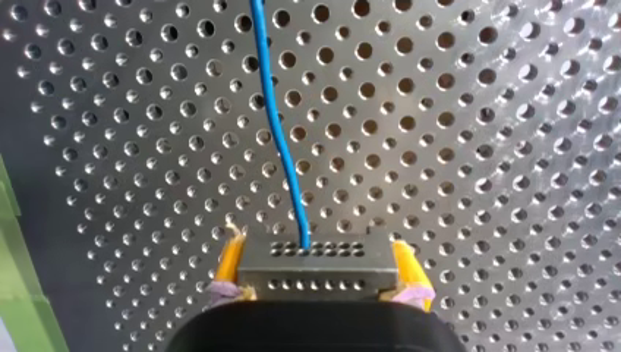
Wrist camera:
What's the camera depth reading for the spot at pixel 214,25? (in cm) Number only.
22.9

Give the depth of the spot at pixel 170,49 relative to the camera. (in cm) Number only.
23.6

Find the distance between the spot at pixel 506,294 and the spot at pixel 214,25. (in cm) Number only.
23.4

Please give distance of the spot at pixel 100,55 from the spot at pixel 506,203. (in cm) Number only.
24.1

